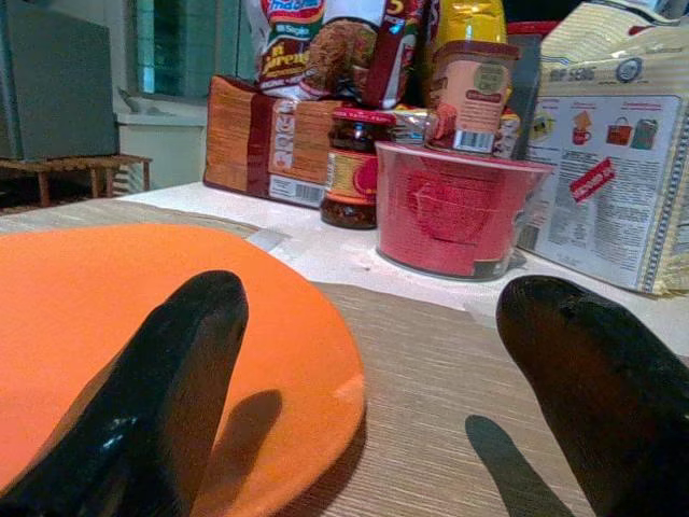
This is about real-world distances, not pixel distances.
The Euclidean distance from the spot at pixel (x=467, y=430) to the spot at pixel (x=258, y=394) measures 7 centimeters.
From the camera's viewpoint, the closer of the spot at pixel (x=420, y=218) and the spot at pixel (x=258, y=394) is the spot at pixel (x=258, y=394).
Comparing how far the spot at pixel (x=602, y=369) and the spot at pixel (x=467, y=430) are from the camera, the farther is the spot at pixel (x=467, y=430).
Out of the spot at pixel (x=338, y=366) and the spot at pixel (x=534, y=378), closest to the camera is the spot at pixel (x=534, y=378).
The actual distance between the spot at pixel (x=420, y=218) and the spot at pixel (x=602, y=369) is close to 23 centimeters.
The estimated depth of the spot at pixel (x=591, y=265) from the camera is 35 centimeters.
